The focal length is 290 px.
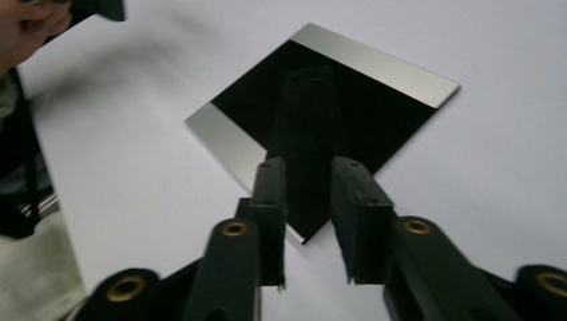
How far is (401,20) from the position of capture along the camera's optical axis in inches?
10.41

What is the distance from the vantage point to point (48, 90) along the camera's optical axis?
36.1 cm

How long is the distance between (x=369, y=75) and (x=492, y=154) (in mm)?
105

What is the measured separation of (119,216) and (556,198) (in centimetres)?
28.6

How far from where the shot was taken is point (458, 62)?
0.223 metres

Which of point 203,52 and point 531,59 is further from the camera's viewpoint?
point 203,52

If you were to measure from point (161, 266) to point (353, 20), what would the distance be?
270 mm

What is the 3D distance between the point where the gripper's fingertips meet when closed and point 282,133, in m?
0.113

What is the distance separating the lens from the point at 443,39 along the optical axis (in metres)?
0.239

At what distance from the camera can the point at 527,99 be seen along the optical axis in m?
0.192

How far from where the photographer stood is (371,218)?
0.238 ft

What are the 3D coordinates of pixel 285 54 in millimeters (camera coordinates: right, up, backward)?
(2, 101, -276)

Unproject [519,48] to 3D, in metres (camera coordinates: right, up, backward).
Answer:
(0.176, 0.083, -0.215)

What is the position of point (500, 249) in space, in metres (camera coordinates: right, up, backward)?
(0.113, -0.046, -0.150)

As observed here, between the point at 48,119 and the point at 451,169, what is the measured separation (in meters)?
0.402

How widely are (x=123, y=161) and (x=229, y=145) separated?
103mm

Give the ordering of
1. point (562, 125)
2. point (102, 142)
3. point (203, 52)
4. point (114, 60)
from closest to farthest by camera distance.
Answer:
point (562, 125), point (102, 142), point (203, 52), point (114, 60)

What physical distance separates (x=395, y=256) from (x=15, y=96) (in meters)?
0.441

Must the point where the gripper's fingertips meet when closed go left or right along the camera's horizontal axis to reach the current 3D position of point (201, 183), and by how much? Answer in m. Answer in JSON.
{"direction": "left", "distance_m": 0.071}

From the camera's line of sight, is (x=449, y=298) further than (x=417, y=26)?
No

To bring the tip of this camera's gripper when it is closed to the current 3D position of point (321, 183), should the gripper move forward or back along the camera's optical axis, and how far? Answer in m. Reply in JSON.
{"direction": "forward", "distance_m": 0.078}

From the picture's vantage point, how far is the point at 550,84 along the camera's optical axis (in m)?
0.193

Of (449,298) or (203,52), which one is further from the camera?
(203,52)

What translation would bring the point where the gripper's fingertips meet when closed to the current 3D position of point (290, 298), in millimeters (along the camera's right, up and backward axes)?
(-4, -71, -50)

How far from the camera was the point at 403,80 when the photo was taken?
22.4cm

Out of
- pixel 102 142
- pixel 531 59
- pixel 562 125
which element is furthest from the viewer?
pixel 102 142

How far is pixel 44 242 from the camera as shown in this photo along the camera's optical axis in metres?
0.256
